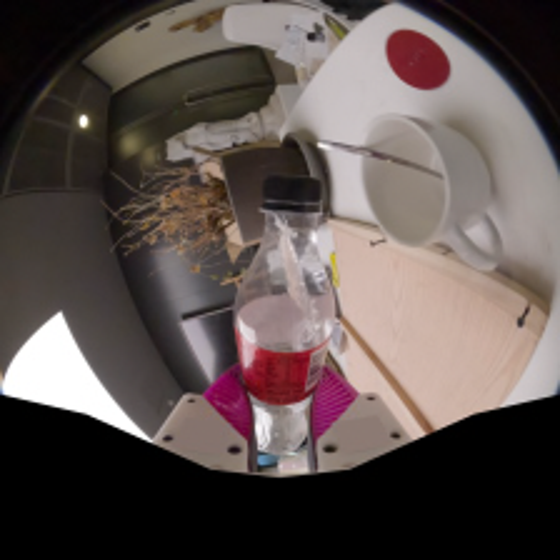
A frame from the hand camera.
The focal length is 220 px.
From this vantage point, how far off is the point at (443, 261)? In millimeters, please. Roughly is fine. Use a full sentence.

Relative to the camera, the point at (443, 261) sits at a depth of 161 millimetres.

What is the distance between the camera and the point at (153, 338)? In millimeters, please. Roughly is fine. Use a full sentence.

In this image, the depth of the point at (153, 338) is roughly 2692 millimetres.

Say the depth of the point at (198, 276). In millimeters, please. Roughly is fine. Use a full sentence.

The image puts the point at (198, 276) at a depth of 2570 millimetres.

Give the depth of the point at (353, 116) relative to the camera. In millimeters, please. Roughly is fine. Use a full sentence.

From the lens, the point at (353, 116) is about 235 millimetres away.

Okay, the point at (353, 271) versus the point at (403, 291): which one's closer to the camera? Use a full sentence.

Looking at the point at (353, 271) and the point at (403, 291), what sits nearer the lens is the point at (403, 291).

The point at (133, 363) is how far from the camera? In millimeters, please. Roughly is fine. Use a full sentence.

The depth of the point at (133, 363) is 2098 millimetres.

How far is it from the point at (443, 261) over to the point at (198, 276)? In millimeters, please. Roughly is fine. Reply in plain English.

Straight-line distance, the point at (443, 261) to the point at (198, 276): 2680 millimetres.

